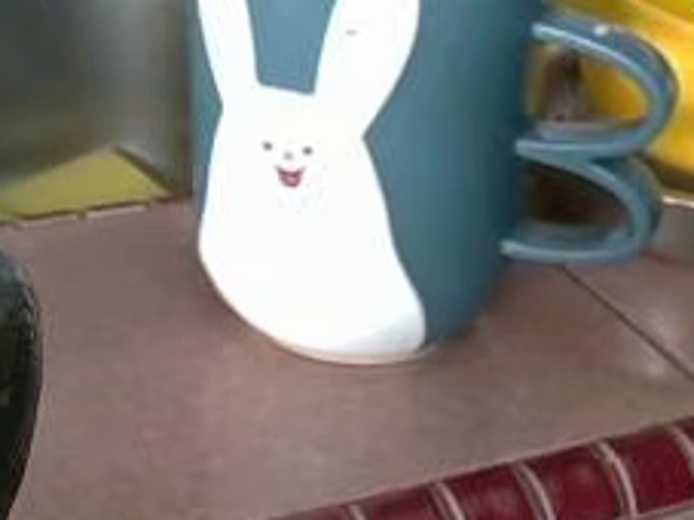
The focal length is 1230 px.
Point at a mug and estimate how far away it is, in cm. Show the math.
Pixel: (365, 136)
Edges: (194, 133), (655, 133)
Size in the image = 655 - 194 = 461 px
Real size ~ 10.0 cm
Depth = focal length * real size / size in the image = 1230 * 10.0 / 461 = 26.7 cm
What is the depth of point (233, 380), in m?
0.281
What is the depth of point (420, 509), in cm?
24.6
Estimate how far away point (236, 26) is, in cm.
25.1
